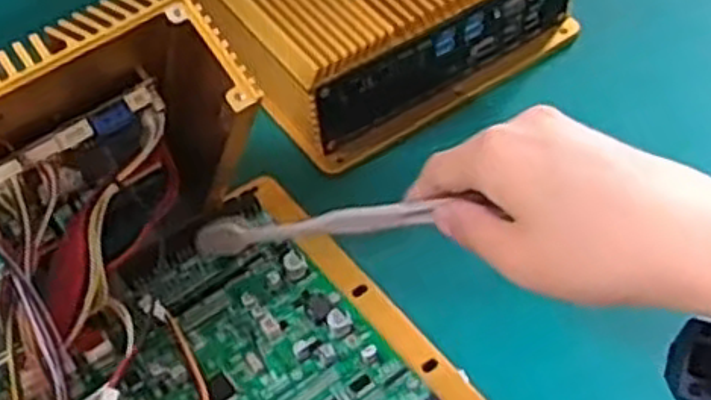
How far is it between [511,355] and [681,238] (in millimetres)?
138

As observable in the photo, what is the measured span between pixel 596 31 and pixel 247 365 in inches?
11.75

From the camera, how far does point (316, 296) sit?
0.44m

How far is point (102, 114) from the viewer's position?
1.273 ft

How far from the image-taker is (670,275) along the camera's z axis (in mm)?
305

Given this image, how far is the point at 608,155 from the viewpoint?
0.32 metres

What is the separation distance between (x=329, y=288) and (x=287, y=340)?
0.106 feet

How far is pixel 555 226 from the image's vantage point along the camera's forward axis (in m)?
0.32

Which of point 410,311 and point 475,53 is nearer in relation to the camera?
point 410,311

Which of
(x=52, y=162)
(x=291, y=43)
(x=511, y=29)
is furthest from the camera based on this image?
(x=511, y=29)

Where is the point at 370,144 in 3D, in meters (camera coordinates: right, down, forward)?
(0.009, -0.031, 0.509)

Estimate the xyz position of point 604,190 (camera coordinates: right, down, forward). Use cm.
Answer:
(8.4, -0.3, 31.1)

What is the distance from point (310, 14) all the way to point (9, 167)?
18.6 cm

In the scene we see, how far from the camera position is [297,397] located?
0.41 meters

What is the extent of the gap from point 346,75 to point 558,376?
183 mm

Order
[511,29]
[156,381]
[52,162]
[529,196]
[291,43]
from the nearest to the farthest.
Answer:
[529,196]
[52,162]
[156,381]
[291,43]
[511,29]

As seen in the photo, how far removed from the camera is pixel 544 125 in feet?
1.09

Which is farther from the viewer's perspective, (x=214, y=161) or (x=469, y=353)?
(x=214, y=161)

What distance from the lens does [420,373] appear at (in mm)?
423

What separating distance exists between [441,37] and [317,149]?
0.09 metres

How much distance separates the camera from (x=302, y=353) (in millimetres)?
424

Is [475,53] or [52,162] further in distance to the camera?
[475,53]

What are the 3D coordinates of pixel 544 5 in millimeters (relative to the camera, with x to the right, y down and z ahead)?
(111, -114, 535)
